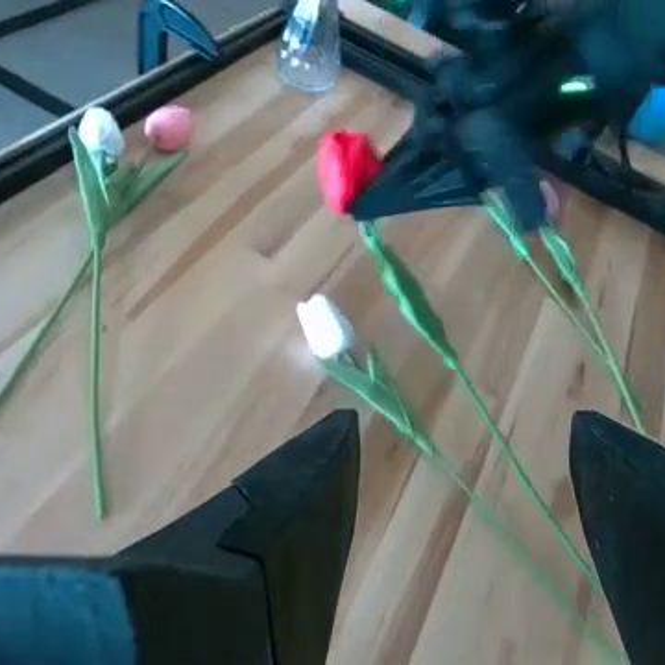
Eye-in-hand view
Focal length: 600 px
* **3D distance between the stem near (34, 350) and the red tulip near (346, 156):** 9 inches.
